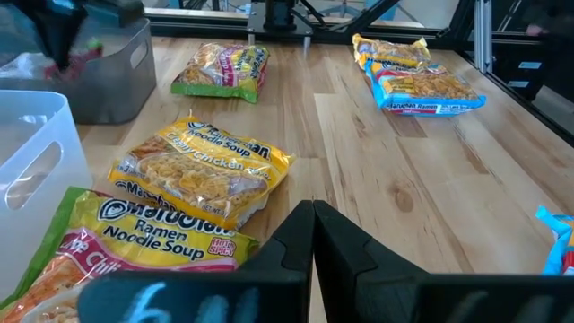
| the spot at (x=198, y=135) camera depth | 28 cm |
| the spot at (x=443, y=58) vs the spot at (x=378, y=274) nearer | the spot at (x=378, y=274) |
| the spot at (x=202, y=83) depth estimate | 38 cm |
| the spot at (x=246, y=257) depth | 20 cm |
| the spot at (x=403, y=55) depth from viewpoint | 46 cm |
